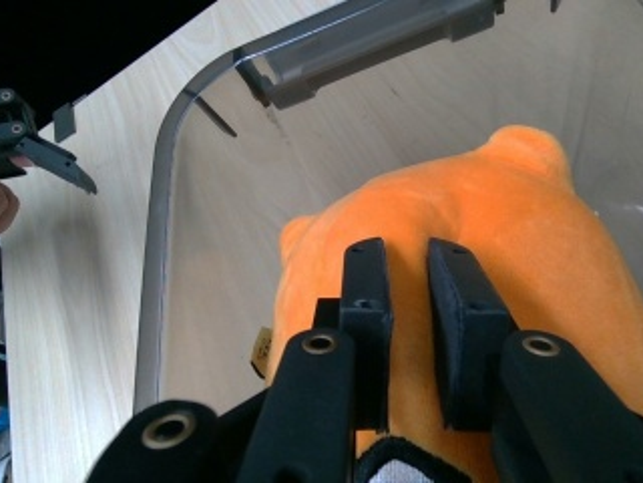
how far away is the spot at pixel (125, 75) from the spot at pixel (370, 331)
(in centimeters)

About 45.4 cm.

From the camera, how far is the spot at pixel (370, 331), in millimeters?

About 70 mm.

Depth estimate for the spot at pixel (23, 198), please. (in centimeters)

About 42.4 cm.

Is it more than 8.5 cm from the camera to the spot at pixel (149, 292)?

Yes.

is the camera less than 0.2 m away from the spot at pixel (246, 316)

No.

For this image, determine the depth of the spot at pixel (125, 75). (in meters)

About 0.440 m.

